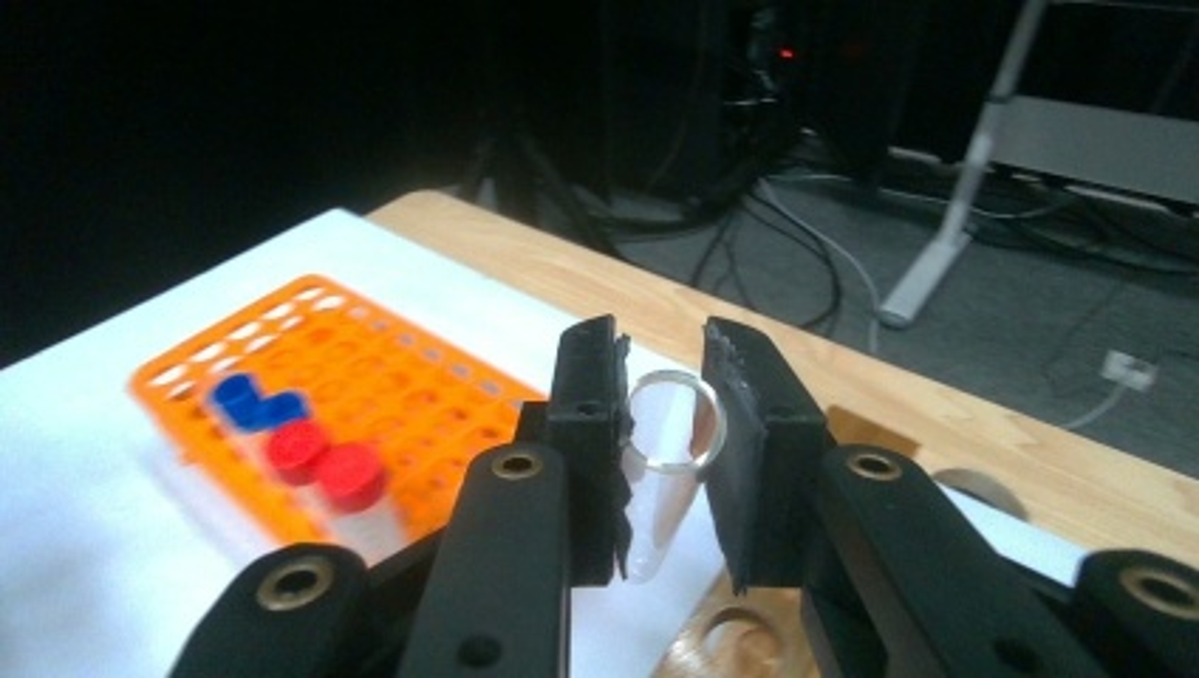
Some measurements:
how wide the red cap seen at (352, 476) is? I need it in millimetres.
My estimate is 19 mm.
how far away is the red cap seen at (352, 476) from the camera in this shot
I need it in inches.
Maybe 7.3 in.
